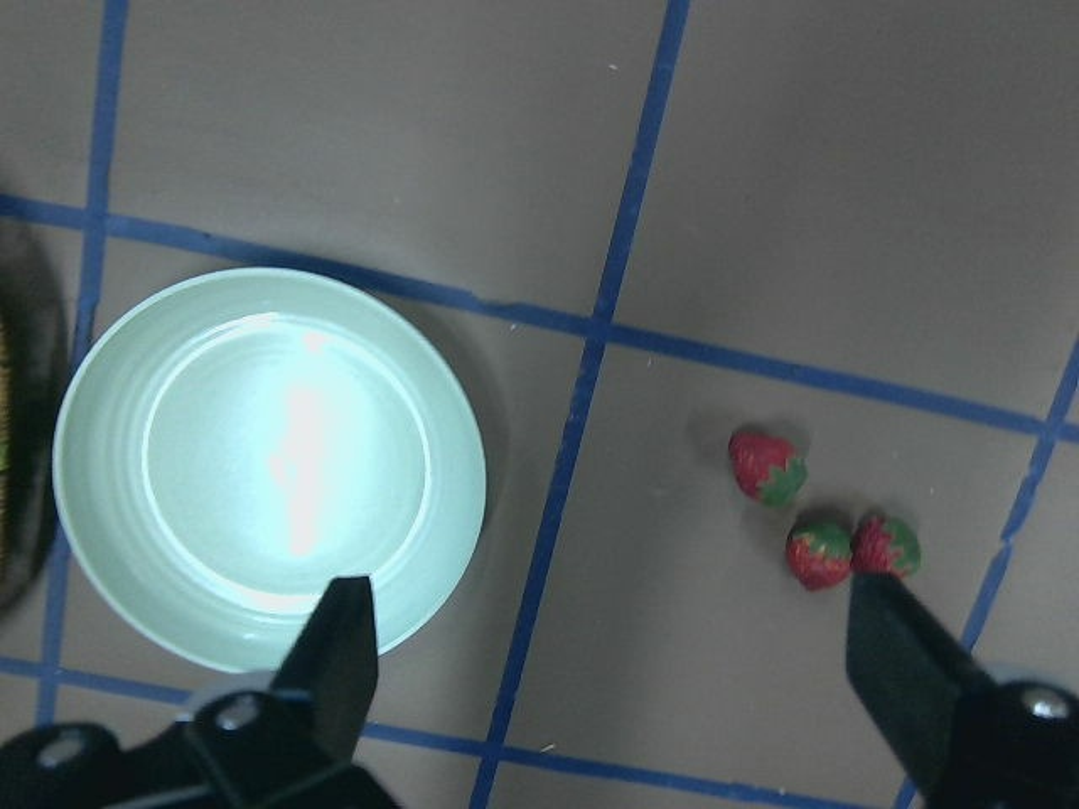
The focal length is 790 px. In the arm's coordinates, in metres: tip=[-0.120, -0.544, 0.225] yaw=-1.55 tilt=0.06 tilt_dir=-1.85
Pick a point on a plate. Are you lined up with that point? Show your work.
Plate: pixel (267, 439)
Going straight down, the gripper lands at: (558, 376)
Gap right in the image ≈ -0.142 m
Gap up in the image ≈ -0.026 m
Image right, in the arm's axes = (cos(yaw), sin(yaw)) = (cos(-1.55), sin(-1.55)) = (0.021, -1.000)
Image up, in the arm's axes = (-sin(yaw), cos(yaw)) = (1.000, 0.021)
Move = gap right * image right + gap up * image up = -0.142 * (0.021, -1.000) + (-0.026) * (1.000, 0.021) = (-0.029, 0.141) m
Target = tip + move = (-0.120, -0.544) + (-0.029, 0.141) = (-0.149, -0.403) m
Length of the move = sqrt((-0.029)^2 + 0.141^2) = 0.144 m
Lined up (within 0.02 m)? 0.144 >= 0.02, so no
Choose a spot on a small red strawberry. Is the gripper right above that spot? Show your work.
Small red strawberry: pixel (769, 467)
Going straight down, the gripper lands at: (558, 376)
Gap right in the image ≈ 0.098 m
Gap up in the image ≈ -0.041 m
Image right, in the arm's axes = (cos(yaw), sin(yaw)) = (cos(-1.55), sin(-1.55)) = (0.021, -1.000)
Image up, in the arm's axes = (-sin(yaw), cos(yaw)) = (1.000, 0.021)
Move = gap right * image right + gap up * image up = 0.098 * (0.021, -1.000) + (-0.041) * (1.000, 0.021) = (-0.039, -0.099) m
Target = tip + move = (-0.120, -0.544) + (-0.039, -0.099) = (-0.159, -0.643) m
Length of the move = sqrt((-0.039)^2 + (-0.099)^2) = 0.106 m
Lined up (within 0.02 m)? 0.106 >= 0.02, so no
